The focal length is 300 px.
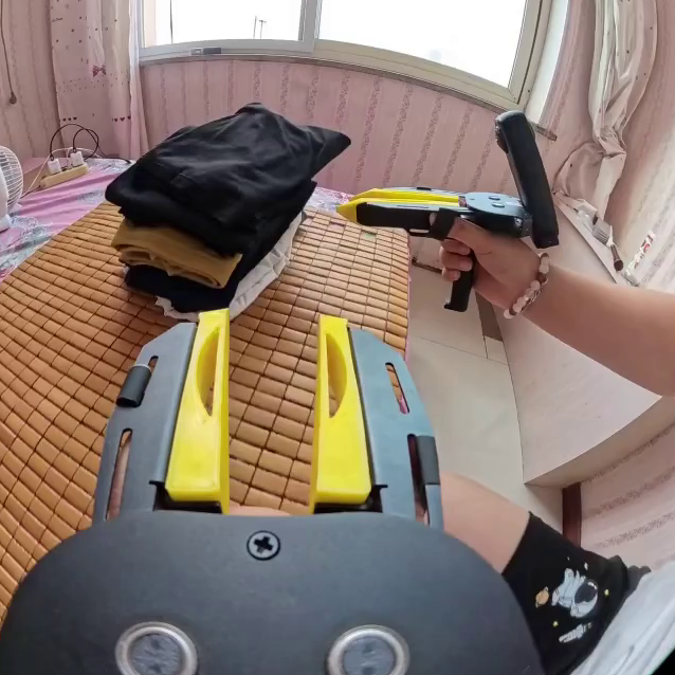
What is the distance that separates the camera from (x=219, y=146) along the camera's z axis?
1.400 feet

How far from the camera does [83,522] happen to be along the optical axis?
0.768ft

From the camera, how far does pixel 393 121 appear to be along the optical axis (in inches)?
42.18

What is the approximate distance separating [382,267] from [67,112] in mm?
2037

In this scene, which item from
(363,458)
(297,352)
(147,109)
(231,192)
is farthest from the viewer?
(147,109)

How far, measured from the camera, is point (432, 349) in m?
1.36

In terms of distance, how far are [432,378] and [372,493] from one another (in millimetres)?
1260

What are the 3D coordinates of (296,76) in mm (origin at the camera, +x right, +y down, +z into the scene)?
(-122, -1128, 975)

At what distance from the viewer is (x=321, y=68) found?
0.94m

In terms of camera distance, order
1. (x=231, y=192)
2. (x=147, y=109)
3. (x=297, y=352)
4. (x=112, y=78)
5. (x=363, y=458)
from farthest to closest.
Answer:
(x=147, y=109)
(x=112, y=78)
(x=297, y=352)
(x=231, y=192)
(x=363, y=458)

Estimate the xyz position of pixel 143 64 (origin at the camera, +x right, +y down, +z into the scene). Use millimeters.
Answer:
(-924, -1406, 872)

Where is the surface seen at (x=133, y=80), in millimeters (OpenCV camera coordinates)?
(-962, -1293, 884)

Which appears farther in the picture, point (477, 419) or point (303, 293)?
point (477, 419)

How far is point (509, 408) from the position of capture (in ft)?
4.11

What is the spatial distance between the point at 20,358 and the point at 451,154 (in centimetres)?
157.2

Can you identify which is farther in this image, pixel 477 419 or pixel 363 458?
pixel 477 419

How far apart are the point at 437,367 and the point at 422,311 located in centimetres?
33.0

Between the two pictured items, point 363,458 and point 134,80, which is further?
point 134,80

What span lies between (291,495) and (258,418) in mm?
114

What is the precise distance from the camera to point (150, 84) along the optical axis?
3.163 feet

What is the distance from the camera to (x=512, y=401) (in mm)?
1284

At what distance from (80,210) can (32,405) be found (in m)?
0.64

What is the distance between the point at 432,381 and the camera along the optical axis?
4.088 ft
